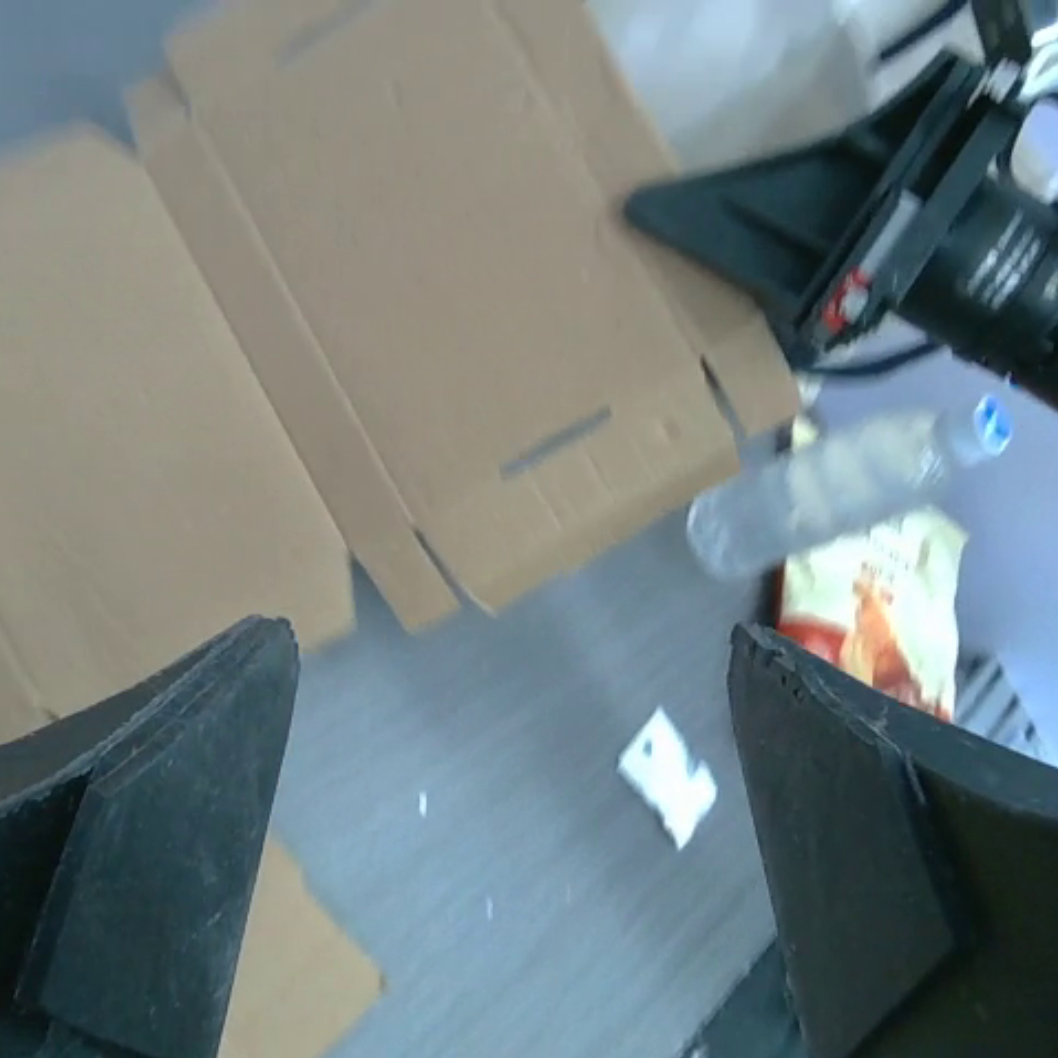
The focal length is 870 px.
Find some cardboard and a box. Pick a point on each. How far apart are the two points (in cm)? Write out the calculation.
Cardboard: pixel (303, 984), depth ≈ 36.4 cm
Box: pixel (363, 325), depth ≈ 34.6 cm
Difference across the image ≈ 27.5 cm
Depth difference = 36.4 - 34.6 = 1.8 cm
Distance = sqrt(difference across the image^2 + depth difference^2) = sqrt(27.5^2 + 1.8^2) = 27.6 cm
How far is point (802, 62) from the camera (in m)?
0.442
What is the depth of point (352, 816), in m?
0.406
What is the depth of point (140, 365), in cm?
36.1
